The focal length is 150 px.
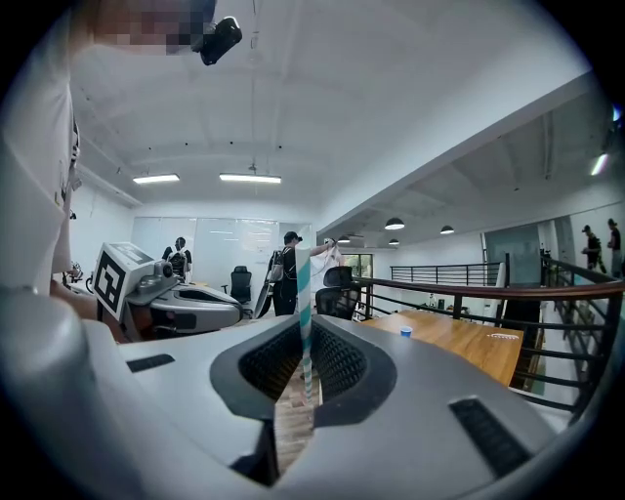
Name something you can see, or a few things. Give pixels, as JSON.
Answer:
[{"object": "teal-and-white striped straw", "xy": [304, 312]}]

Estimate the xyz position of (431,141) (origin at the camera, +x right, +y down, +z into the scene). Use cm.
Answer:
(114.8, -102.9, 100.8)

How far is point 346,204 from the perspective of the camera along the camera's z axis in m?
2.72

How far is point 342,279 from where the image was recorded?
53.24 inches

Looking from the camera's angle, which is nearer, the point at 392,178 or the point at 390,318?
the point at 390,318

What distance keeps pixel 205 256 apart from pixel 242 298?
1.48 meters

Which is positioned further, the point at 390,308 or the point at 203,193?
the point at 390,308

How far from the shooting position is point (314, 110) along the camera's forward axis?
201.6 centimetres

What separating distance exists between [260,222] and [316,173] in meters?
2.02

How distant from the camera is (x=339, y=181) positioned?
116.59 inches

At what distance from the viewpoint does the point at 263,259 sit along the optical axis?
3.77 metres

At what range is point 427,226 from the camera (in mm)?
5831

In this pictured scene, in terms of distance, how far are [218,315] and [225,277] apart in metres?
3.94

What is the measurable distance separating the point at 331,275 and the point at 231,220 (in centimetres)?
335.5

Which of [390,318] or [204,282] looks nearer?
[390,318]

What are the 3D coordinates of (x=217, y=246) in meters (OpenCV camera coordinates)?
(-2.448, -0.021, 3.420)

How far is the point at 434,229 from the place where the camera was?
5.50 metres

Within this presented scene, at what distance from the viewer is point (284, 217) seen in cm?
399.0
